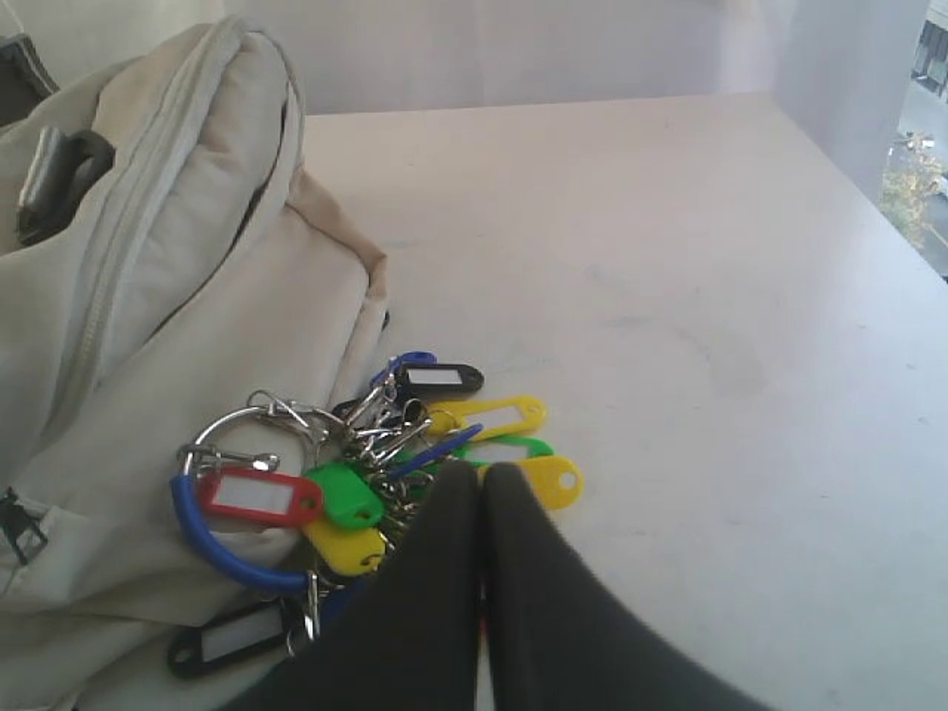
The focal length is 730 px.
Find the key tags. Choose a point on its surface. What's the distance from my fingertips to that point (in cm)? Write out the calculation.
Where the fingertips would meet: pixel (482, 529), depth ≈ 12.0 cm
Key tags: pixel (348, 498), depth ≈ 29.8 cm
Forward = object depth - fingertip depth = 29.8 - 12.0 = 17.8 cm
Right of the fingertips ≈ -5.2 cm
Down from the fingertips ≈ 3.7 cm
Distance = √(forward² + right² + down²) = √(17.8² + (-5.2)² + 3.7²) = 18.9 cm
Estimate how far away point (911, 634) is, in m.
0.263
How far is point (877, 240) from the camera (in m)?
0.475
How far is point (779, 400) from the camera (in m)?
0.362
